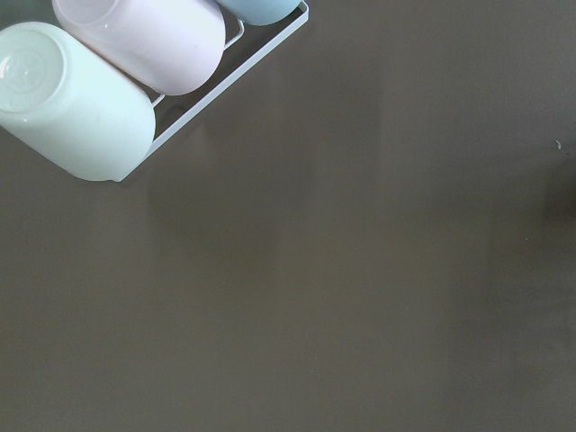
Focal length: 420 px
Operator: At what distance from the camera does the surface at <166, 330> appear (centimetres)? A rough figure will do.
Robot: 36
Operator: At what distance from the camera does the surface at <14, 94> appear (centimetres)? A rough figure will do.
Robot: 21
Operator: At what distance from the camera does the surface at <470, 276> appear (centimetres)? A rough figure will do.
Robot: 35
